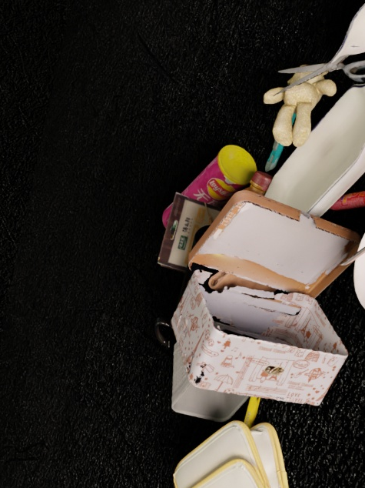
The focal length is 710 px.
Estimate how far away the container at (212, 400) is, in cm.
100.1
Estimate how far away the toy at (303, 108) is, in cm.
97.3
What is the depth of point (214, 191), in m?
1.158
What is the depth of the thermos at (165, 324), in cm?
103.0
